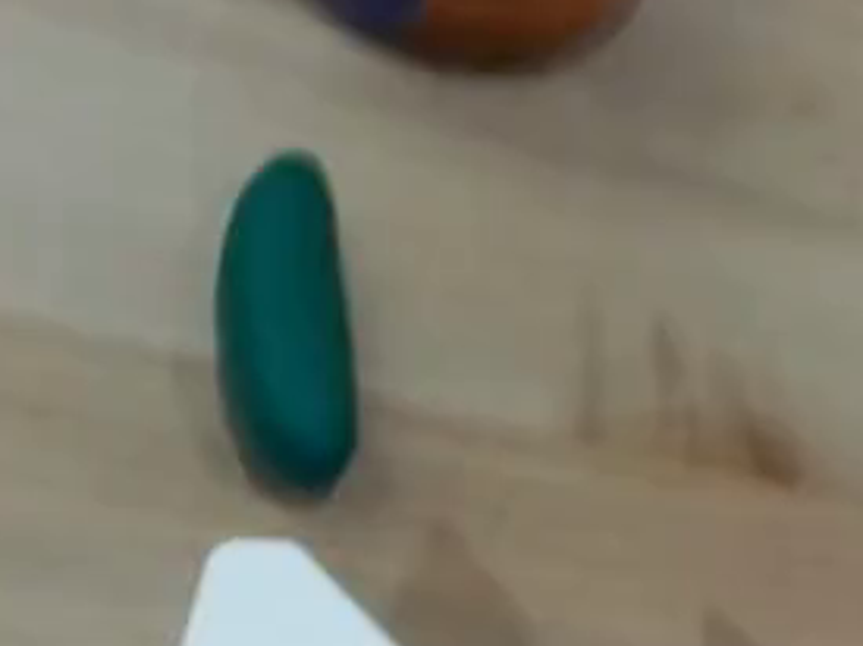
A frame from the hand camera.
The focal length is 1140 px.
In the real world, how wide is the dark green vegetable?
1.2 inches.
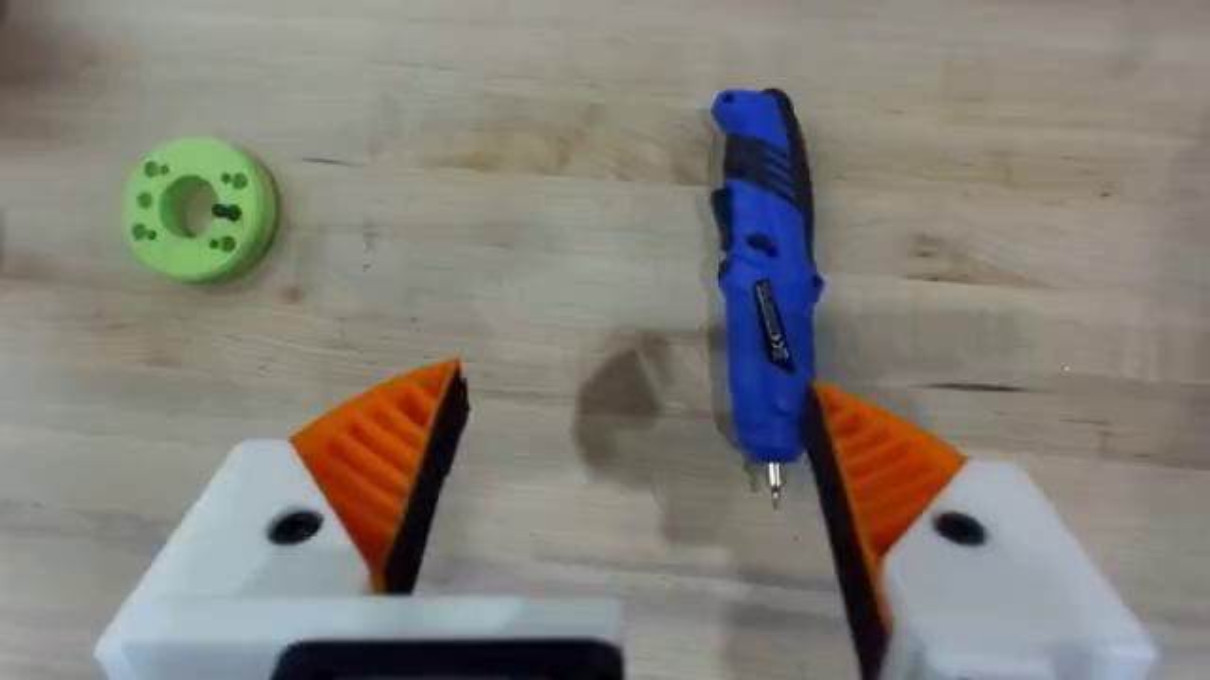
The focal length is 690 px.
In the real world, how wide is the blue screwdriver?
2.0 inches.
